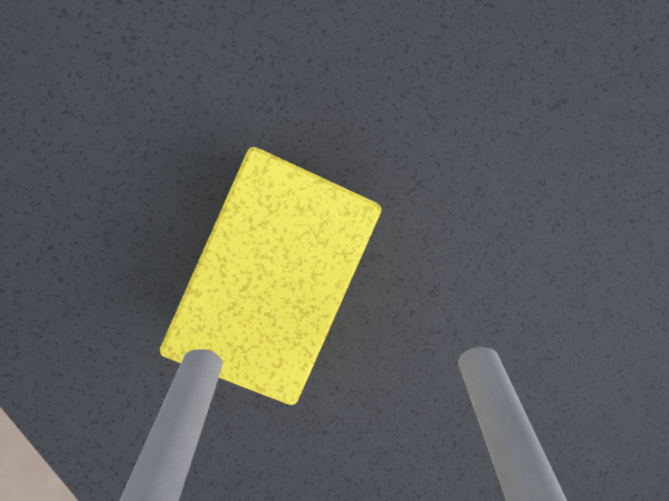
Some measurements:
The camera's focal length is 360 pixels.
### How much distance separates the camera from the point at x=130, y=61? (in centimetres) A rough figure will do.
18 centimetres

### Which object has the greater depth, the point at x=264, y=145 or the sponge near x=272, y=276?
the point at x=264, y=145

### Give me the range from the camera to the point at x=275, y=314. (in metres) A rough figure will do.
0.16 metres

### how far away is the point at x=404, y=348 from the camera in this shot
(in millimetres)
203 millimetres

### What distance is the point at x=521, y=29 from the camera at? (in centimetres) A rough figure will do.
20 centimetres

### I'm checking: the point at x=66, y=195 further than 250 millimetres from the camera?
no

